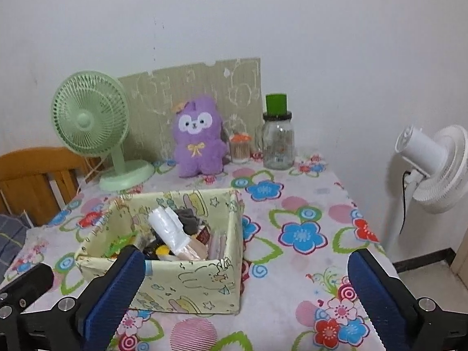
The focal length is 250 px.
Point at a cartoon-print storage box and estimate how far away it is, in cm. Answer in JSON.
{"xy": [208, 287], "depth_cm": 25.2}
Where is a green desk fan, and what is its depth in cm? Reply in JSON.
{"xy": [90, 112], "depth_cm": 47.8}
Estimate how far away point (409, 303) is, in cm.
6.6
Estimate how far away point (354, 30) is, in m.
0.603
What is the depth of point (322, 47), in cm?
63.3
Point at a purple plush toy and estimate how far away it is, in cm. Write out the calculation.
Location: (201, 149)
Endpoints: (174, 138), (220, 133)
Span in pixels = sqrt((220 - 174)^2 + (138 - 133)^2) = 46 px
Real span ≈ 12.5 cm
Distance = focal length * real span / span in pixels = 250 * 12.5 / 46 = 67.9 cm
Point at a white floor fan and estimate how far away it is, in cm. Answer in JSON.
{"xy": [444, 162], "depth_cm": 56.4}
